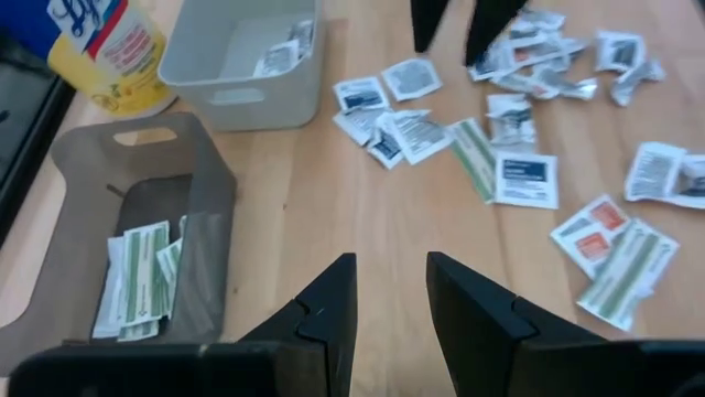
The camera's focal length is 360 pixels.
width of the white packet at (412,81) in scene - 5.3 cm
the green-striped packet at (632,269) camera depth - 26.5 cm
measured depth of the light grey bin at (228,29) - 44.7 cm
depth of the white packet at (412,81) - 37.9 cm
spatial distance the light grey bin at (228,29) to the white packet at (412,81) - 24.8 cm
